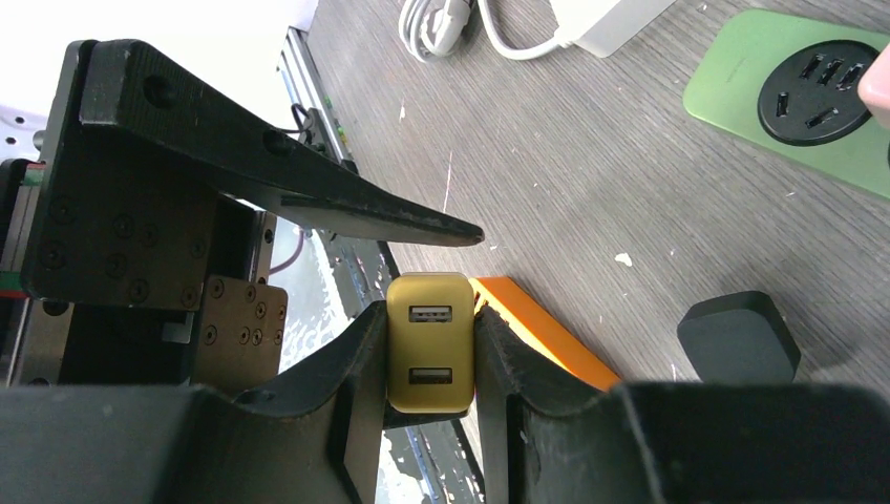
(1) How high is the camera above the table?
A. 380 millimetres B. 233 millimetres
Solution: B
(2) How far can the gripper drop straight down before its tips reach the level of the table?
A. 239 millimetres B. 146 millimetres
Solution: B
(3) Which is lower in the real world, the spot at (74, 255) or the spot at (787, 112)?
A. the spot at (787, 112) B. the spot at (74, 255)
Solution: A
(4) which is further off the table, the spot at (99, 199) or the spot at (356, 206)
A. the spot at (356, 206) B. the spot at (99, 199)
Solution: B
